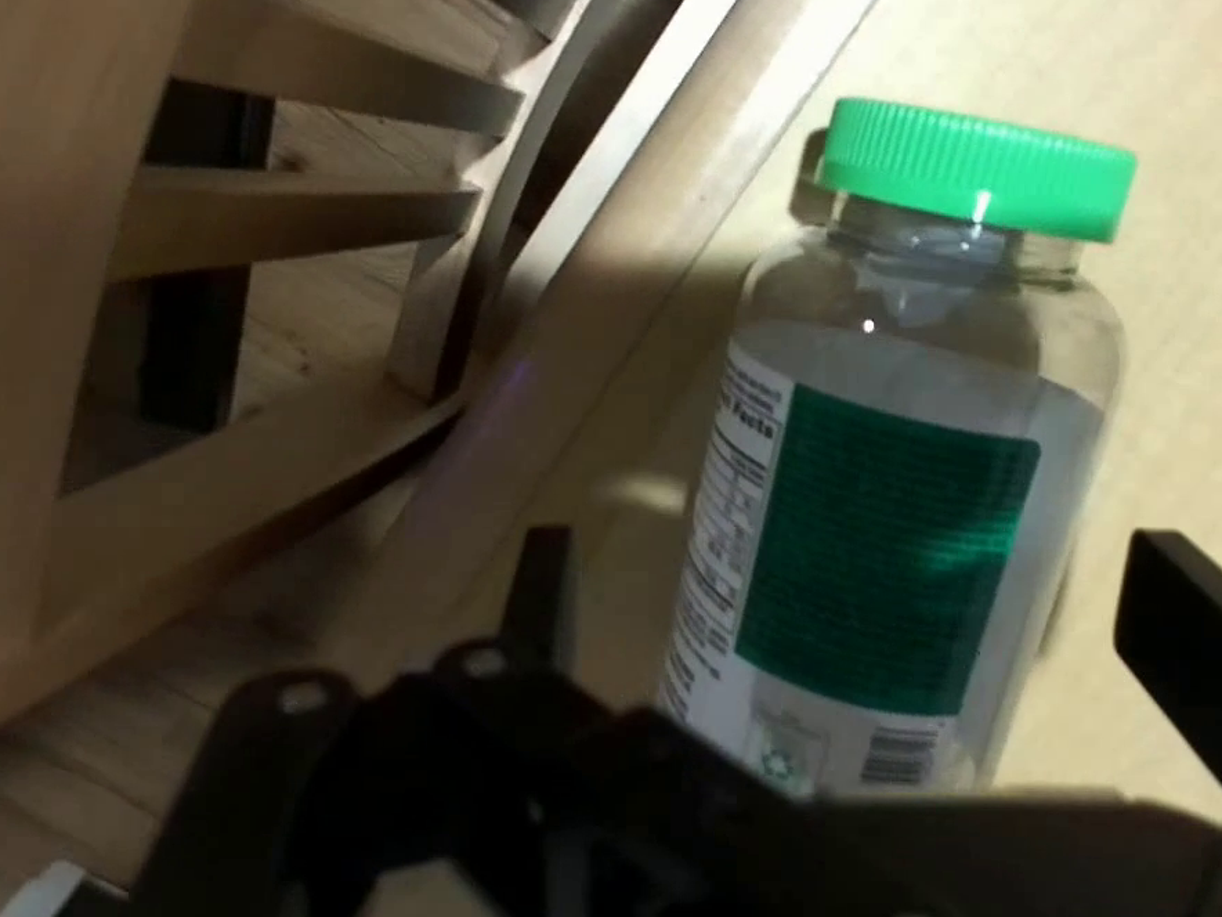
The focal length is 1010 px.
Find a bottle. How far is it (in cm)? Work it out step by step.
Location: (921, 375)
Endpoints: (717, 414), (1081, 502)
Apparent size = sqrt((1081 - 717)^2 + (502 - 414)^2) = 374 px
Real size ≈ 7.2 cm
Distance = focal length * real size / apparent size = 1010 * 7.2 / 374 = 19.4 cm
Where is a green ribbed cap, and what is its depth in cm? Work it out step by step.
Location: (964, 168)
Endpoints: (826, 139), (1126, 199)
Apparent size = sqrt((1126 - 826)^2 + (199 - 139)^2) = 306 px
Real size ≈ 5.5 cm
Distance = focal length * real size / apparent size = 1010 * 5.5 / 306 = 18.2 cm
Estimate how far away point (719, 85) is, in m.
0.248
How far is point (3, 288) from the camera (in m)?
0.185
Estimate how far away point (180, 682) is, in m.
1.227
